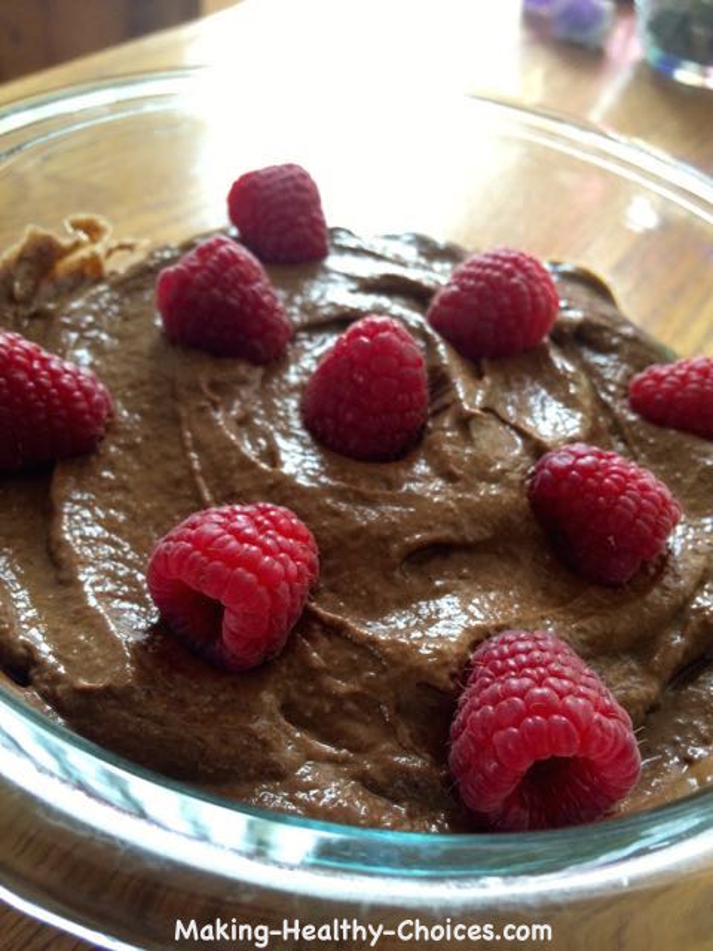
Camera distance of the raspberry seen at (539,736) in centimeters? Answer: about 16.7 centimetres
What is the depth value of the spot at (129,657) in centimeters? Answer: about 18.4 centimetres
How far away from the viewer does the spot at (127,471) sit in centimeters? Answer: about 20.8 centimetres
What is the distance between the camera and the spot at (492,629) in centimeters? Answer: about 19.3 centimetres
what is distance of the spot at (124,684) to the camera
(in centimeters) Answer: about 18.1 centimetres
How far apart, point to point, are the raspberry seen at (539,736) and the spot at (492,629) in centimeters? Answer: about 2.8 centimetres
